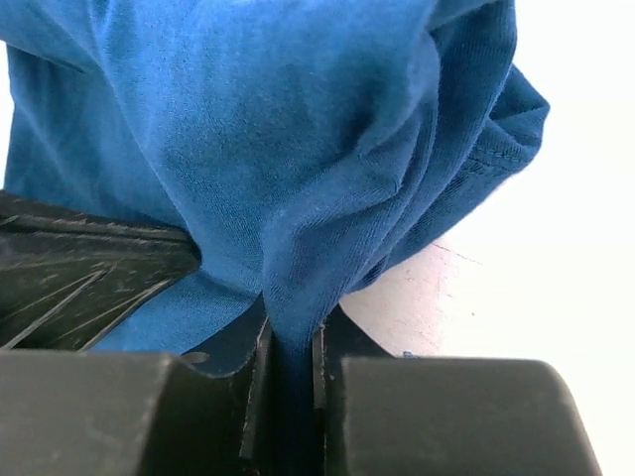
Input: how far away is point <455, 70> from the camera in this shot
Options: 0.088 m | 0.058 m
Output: 0.088 m
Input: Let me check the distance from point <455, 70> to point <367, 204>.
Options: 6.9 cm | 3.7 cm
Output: 3.7 cm
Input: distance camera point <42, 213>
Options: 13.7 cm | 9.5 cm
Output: 13.7 cm
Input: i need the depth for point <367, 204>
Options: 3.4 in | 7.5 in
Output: 3.4 in
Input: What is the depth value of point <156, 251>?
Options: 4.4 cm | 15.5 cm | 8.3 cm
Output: 15.5 cm
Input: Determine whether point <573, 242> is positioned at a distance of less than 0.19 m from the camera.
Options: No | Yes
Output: Yes
